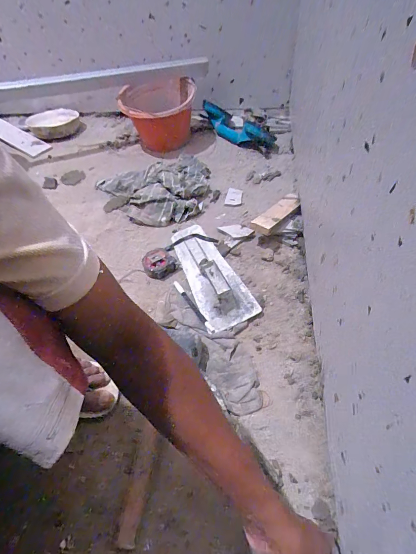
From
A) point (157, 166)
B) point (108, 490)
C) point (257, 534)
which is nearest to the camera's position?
point (257, 534)

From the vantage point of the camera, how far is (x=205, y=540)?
0.41 meters

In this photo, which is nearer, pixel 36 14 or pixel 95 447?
pixel 95 447

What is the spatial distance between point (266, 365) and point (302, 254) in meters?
0.28

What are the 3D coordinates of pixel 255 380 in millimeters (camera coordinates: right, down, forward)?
(83, 181, 534)

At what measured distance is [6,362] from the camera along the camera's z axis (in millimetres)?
171

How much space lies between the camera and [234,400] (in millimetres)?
518

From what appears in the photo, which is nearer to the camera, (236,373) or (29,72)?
(236,373)

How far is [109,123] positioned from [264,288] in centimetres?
94.1

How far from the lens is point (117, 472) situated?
1.543 feet

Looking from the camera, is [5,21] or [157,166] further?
[5,21]

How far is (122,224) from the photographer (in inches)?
32.77

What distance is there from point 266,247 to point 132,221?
0.36 m

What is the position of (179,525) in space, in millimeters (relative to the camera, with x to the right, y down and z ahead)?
(-40, 346, 426)

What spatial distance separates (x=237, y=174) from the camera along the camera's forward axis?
977mm

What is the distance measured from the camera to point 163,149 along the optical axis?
109.9 centimetres

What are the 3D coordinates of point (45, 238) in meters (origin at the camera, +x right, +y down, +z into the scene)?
(-0.107, -0.025, 0.201)

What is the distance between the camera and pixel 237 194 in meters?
0.87

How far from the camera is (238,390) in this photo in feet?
1.72

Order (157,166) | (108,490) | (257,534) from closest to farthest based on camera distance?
(257,534) < (108,490) < (157,166)

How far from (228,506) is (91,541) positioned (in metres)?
0.19

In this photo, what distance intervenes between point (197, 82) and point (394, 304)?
0.97 meters

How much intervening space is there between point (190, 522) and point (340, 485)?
21.6cm
